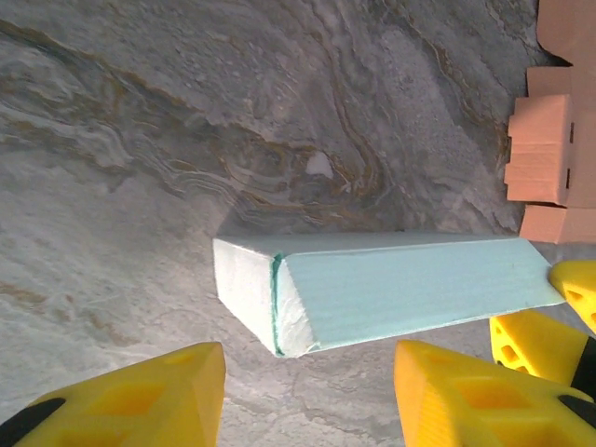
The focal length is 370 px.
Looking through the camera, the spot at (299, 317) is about 12.5 cm away.
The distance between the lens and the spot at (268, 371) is 25.0 cm.
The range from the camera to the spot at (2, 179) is 18.4 cm.
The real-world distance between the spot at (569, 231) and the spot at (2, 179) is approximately 46.7 cm.
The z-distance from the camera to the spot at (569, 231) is 37.1 cm.
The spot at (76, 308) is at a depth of 20.0 cm.
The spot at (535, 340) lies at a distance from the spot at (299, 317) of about 16.8 cm.
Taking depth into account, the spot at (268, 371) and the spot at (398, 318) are 14.6 cm apart.
